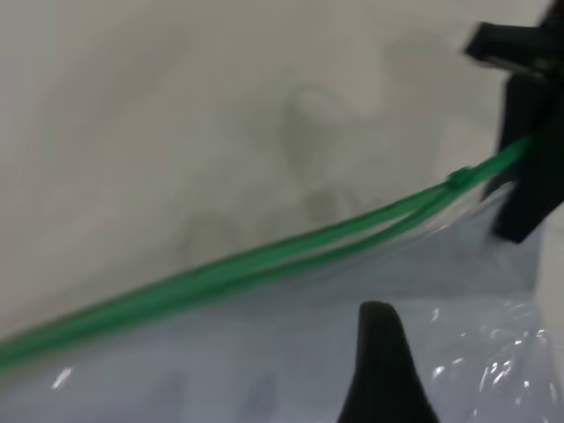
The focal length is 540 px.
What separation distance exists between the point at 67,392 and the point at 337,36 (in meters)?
0.33

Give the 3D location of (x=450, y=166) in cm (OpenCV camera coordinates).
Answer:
(13.2, -4.2, 43.9)

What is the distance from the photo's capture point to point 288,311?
1.133 ft

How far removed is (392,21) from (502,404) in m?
0.32

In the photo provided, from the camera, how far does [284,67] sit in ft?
1.37

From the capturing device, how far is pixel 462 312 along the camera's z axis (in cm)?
39.3

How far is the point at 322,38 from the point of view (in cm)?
44.1

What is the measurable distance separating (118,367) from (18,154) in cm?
13.9

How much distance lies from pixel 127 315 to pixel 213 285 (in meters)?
0.05

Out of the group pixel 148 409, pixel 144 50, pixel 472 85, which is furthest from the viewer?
pixel 472 85

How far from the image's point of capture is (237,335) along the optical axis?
329 mm

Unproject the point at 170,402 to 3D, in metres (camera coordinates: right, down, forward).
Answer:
(-0.065, 0.103, 0.302)

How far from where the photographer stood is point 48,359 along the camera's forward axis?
0.952ft

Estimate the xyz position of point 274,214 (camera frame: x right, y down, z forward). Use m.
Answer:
(-0.009, -0.002, 0.364)

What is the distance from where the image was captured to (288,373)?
331 mm

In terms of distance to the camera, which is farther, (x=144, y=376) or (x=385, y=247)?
(x=385, y=247)

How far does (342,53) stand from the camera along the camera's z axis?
0.44 meters

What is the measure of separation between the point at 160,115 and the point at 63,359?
0.17 metres

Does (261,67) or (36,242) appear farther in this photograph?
(261,67)

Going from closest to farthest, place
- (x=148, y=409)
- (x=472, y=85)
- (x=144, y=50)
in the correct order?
(x=148, y=409) → (x=144, y=50) → (x=472, y=85)

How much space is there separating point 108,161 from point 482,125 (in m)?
0.31

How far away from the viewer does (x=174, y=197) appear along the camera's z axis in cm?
34.4

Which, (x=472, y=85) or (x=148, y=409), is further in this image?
(x=472, y=85)
